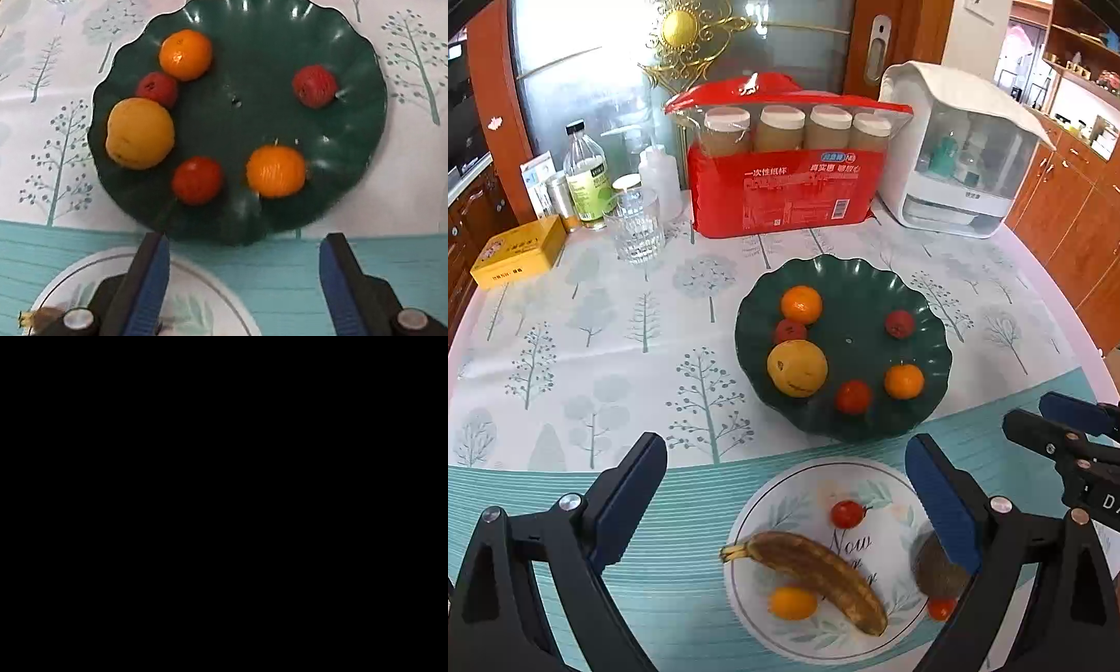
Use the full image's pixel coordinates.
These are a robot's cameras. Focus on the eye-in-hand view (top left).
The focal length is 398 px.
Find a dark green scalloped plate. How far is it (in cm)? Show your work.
Location: (347, 56)
Edges: (93, 163), (381, 68)
Size in pixels = √((381 − 93)² + (163 − 68)²) = 303 px
True size ≈ 23.9 cm
Depth = focal length × true size / size in pixels = 398 × 23.9 / 303 = 31.4 cm
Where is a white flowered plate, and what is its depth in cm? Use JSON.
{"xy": [236, 316], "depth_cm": 24.9}
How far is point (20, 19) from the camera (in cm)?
47.1
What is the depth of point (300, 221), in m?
0.249
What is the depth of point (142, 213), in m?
0.275
